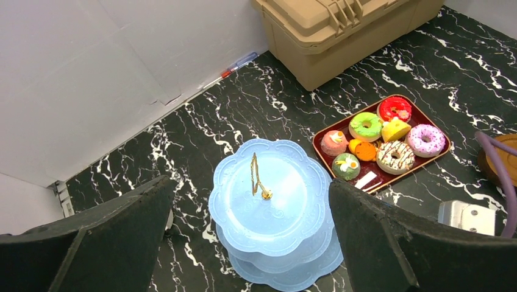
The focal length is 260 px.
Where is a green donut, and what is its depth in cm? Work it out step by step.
Pixel: (365, 123)
Endpoints: (352, 119), (380, 130)
Apparent size = sqrt((380 - 352)^2 + (130 - 119)^2) = 30 px
Real size ≈ 6.2 cm
Distance = focal length * real size / apparent size = 260 * 6.2 / 30 = 53.7 cm
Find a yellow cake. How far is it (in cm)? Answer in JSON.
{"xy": [395, 129], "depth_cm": 52.3}
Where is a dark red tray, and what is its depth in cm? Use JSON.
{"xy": [385, 179], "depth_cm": 53.1}
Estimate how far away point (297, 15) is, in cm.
49.1
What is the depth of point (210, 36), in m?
0.66
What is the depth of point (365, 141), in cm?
55.9
